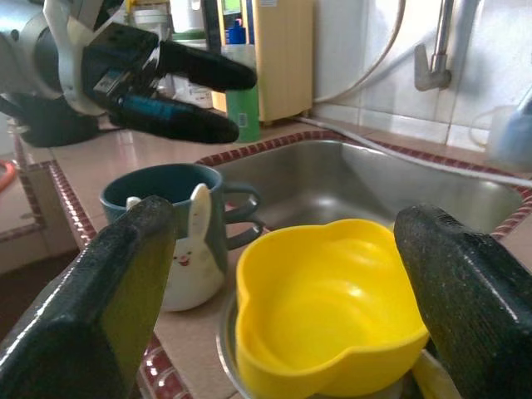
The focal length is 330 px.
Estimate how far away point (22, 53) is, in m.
0.224
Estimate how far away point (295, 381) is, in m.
0.127
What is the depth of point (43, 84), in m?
0.234
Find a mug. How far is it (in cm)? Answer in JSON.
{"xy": [194, 282], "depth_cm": 23.0}
